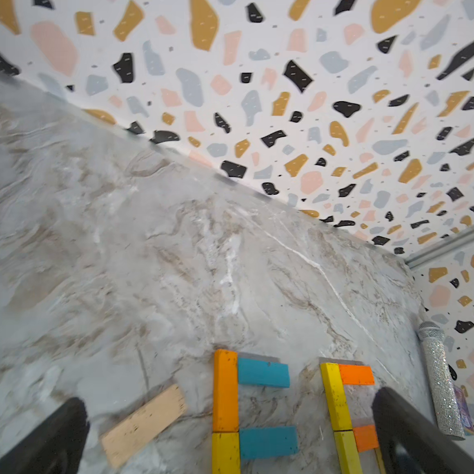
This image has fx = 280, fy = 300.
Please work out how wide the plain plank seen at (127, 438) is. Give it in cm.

3.1

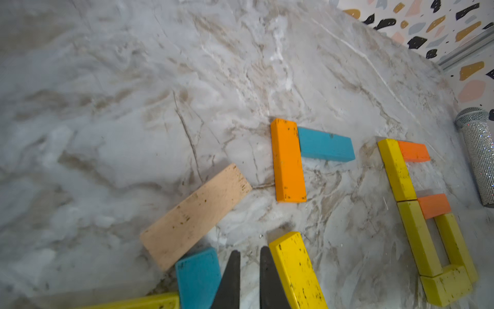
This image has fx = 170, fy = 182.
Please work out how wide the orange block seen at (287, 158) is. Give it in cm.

3.1

